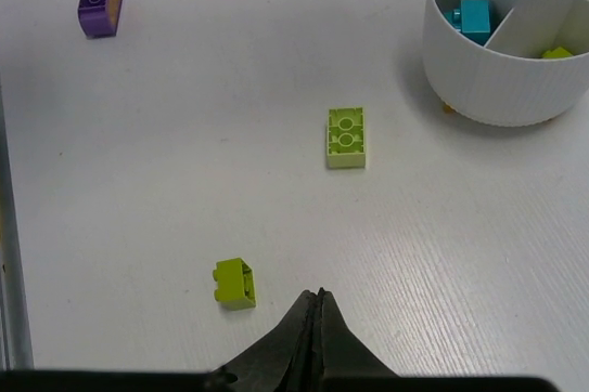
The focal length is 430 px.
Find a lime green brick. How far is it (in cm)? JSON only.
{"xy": [234, 291], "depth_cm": 31.0}
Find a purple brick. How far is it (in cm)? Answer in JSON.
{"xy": [100, 3], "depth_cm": 43.9}
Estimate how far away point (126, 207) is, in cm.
37.7
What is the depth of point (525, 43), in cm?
31.6
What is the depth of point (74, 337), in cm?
34.1
